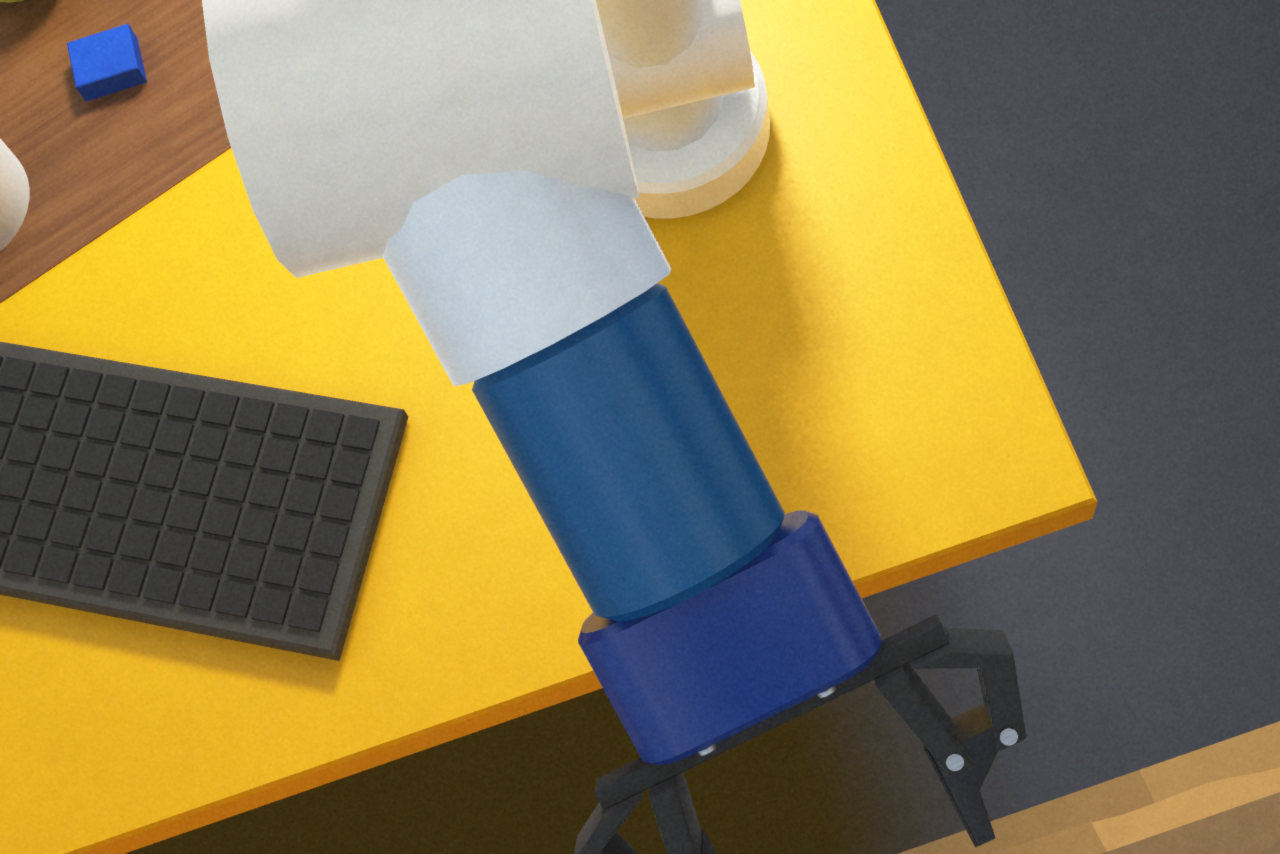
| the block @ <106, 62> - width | 0.039 metres. |
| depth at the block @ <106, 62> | 1.078 metres. |
